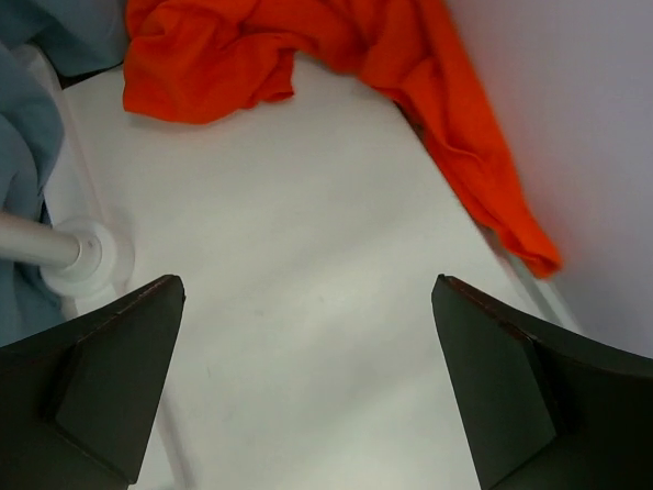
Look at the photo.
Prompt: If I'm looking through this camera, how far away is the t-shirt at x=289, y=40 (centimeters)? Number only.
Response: 34.2

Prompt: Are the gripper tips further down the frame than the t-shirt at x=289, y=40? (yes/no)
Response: yes

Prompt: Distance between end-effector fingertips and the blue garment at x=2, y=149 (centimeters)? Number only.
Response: 24.6

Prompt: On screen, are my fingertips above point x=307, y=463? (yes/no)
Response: yes

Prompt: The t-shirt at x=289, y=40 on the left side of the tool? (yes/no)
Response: yes

